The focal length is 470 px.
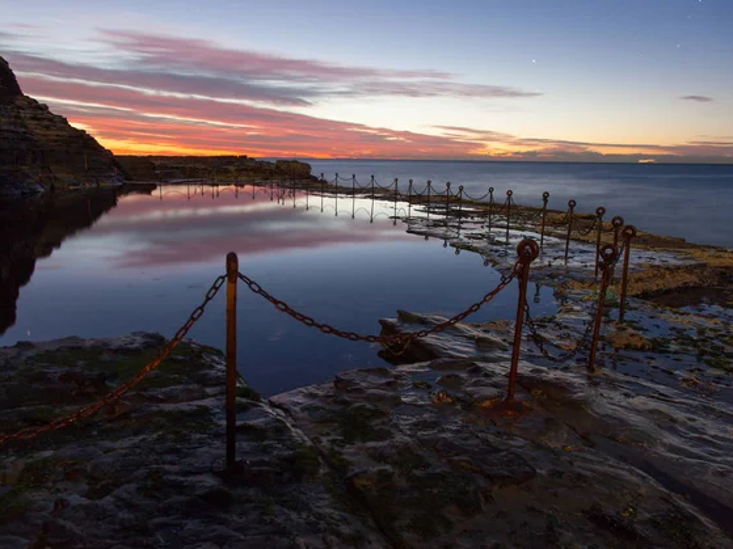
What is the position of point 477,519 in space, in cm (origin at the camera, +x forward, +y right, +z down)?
(398, 95, 209)

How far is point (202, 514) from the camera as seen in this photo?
371 centimetres

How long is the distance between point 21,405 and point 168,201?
3458 centimetres

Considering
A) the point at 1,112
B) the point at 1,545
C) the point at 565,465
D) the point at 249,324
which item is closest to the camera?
the point at 1,545

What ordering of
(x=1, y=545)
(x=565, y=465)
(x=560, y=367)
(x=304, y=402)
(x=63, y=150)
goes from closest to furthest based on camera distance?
(x=1, y=545) → (x=565, y=465) → (x=304, y=402) → (x=560, y=367) → (x=63, y=150)

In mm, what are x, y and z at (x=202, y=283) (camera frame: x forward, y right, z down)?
(13635, -4832, 270)

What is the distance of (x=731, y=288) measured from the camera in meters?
13.6

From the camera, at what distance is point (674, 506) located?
14.1ft

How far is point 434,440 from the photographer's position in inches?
203

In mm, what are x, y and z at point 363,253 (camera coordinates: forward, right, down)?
(19235, -120, -867)

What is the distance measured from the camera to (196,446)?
4.72 m

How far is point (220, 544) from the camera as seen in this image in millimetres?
3392

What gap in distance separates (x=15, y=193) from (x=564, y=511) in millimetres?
41462

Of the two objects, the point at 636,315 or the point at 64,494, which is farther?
the point at 636,315

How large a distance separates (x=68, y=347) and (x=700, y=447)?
8626mm

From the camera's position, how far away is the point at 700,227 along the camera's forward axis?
3544 cm

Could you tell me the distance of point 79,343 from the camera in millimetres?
7291

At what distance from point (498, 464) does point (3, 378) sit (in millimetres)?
6193

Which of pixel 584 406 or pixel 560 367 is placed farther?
pixel 560 367

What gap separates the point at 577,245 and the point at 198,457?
20.1m

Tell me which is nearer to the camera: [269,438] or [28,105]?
[269,438]

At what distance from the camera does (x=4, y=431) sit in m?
4.72

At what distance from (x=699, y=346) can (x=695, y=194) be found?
78777 mm
